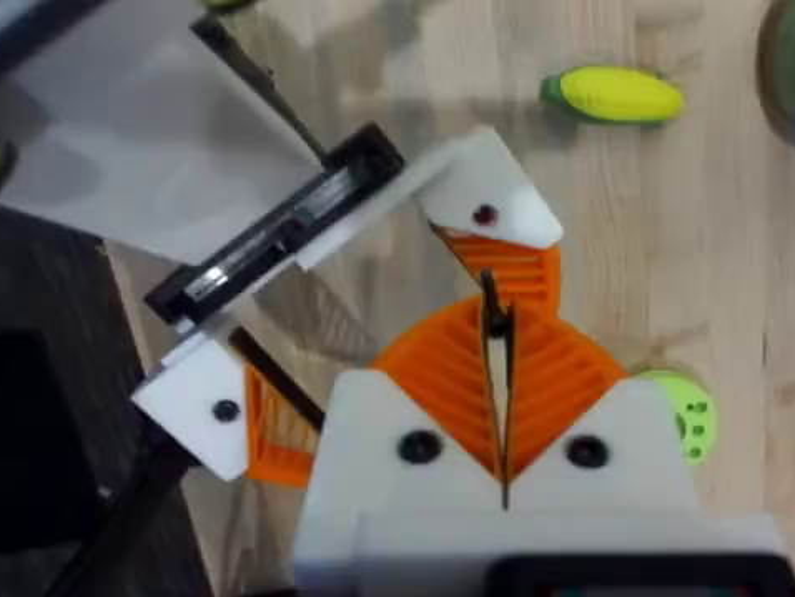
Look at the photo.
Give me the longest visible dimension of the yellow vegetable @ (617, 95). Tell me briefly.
Roughly 9.1 cm.
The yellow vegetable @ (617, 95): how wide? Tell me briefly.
3.5 cm
